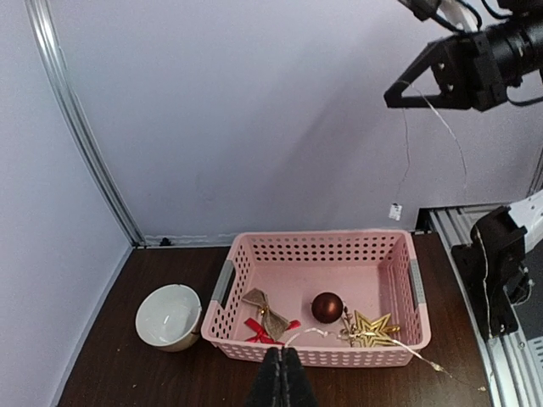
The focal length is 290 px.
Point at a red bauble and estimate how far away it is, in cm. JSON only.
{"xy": [327, 305], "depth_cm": 39.9}
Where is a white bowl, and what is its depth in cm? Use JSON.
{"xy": [168, 315], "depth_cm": 44.4}
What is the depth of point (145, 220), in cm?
67.3
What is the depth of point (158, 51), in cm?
41.9
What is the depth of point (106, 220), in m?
0.606
